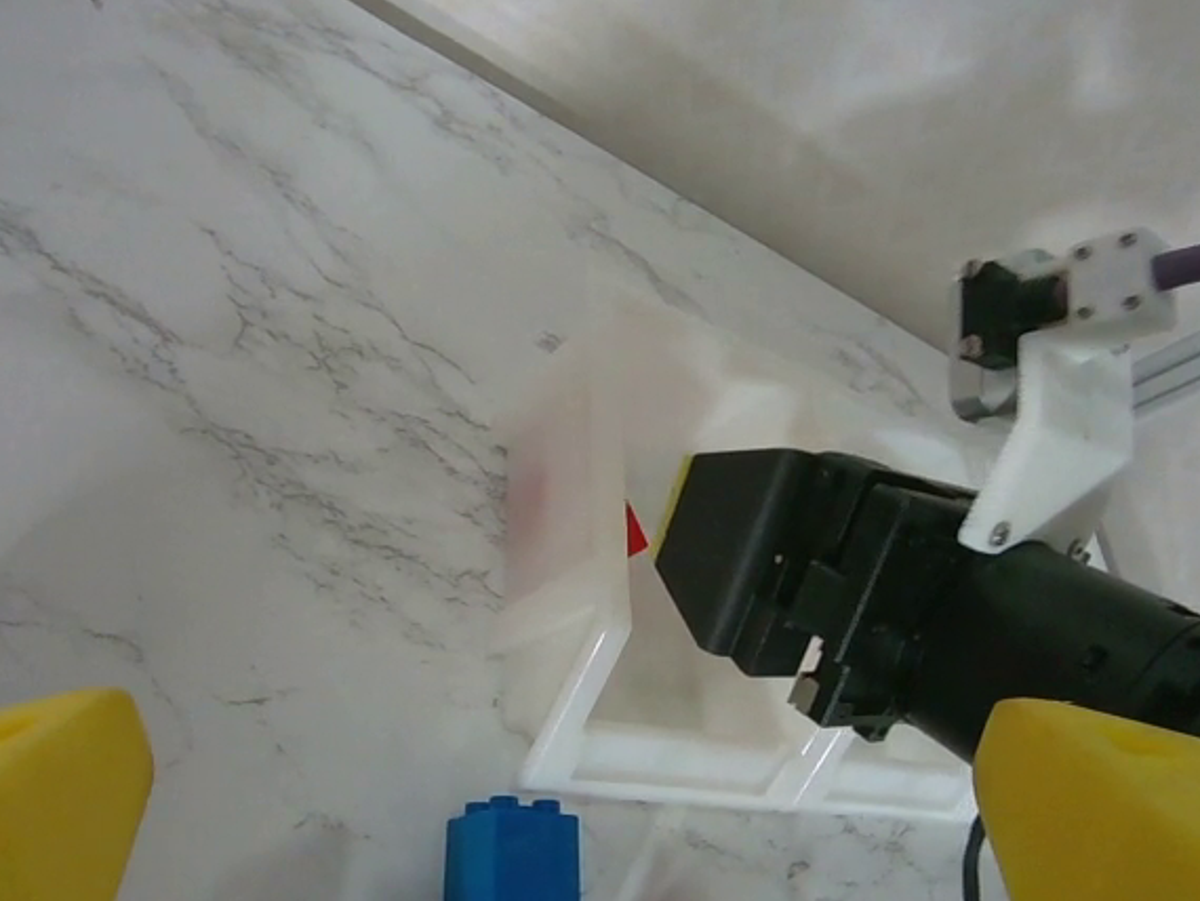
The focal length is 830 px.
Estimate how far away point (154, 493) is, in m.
0.263
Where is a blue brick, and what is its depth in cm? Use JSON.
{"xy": [510, 864], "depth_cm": 24.5}
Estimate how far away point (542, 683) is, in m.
0.276
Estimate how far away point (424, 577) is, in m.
0.306
